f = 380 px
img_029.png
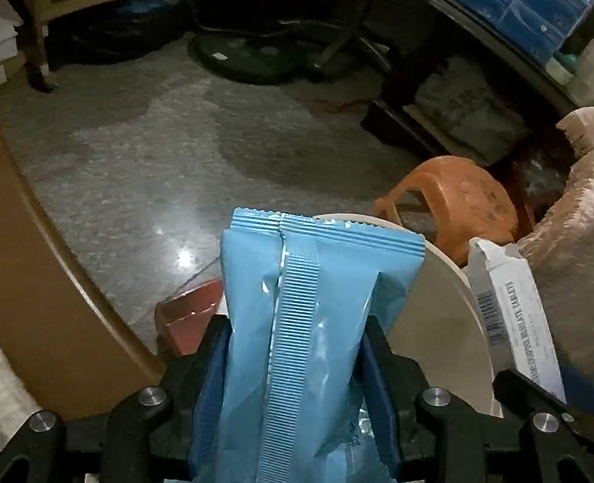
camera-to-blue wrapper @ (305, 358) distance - 10.1cm.
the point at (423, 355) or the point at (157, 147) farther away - The point at (157, 147).
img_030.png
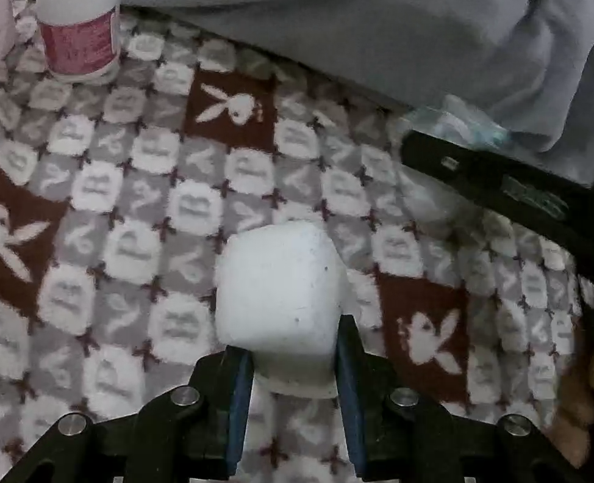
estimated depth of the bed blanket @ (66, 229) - 14.2cm.
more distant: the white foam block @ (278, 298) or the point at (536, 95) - The point at (536, 95).
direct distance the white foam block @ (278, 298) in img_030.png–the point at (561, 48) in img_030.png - 20.1cm.
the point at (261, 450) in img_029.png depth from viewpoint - 9.5cm.
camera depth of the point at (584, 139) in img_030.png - 18.7cm.
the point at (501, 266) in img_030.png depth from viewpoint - 19.0cm.
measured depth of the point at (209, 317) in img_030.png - 14.3cm.
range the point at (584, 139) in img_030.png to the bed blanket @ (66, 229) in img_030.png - 29.9cm.
